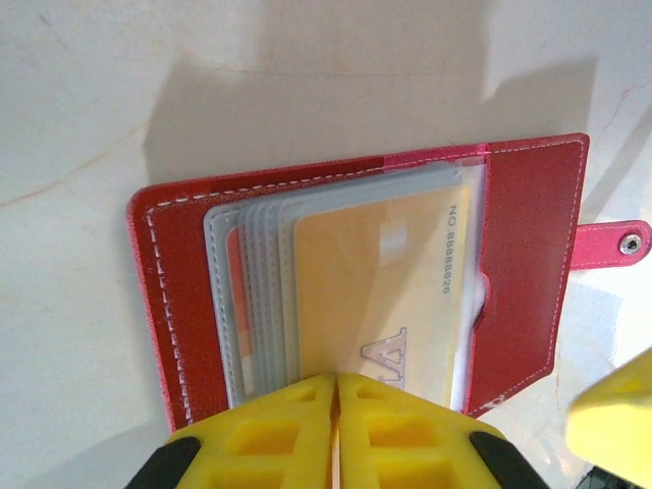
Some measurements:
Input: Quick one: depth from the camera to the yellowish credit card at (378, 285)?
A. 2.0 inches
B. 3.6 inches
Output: B.
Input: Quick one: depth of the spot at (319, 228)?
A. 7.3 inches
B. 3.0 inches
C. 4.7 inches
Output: B.
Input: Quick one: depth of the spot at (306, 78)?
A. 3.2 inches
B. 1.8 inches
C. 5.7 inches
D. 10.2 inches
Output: A.
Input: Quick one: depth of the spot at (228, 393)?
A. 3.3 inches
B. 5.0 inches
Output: A.
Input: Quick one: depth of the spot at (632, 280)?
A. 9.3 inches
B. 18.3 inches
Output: A.
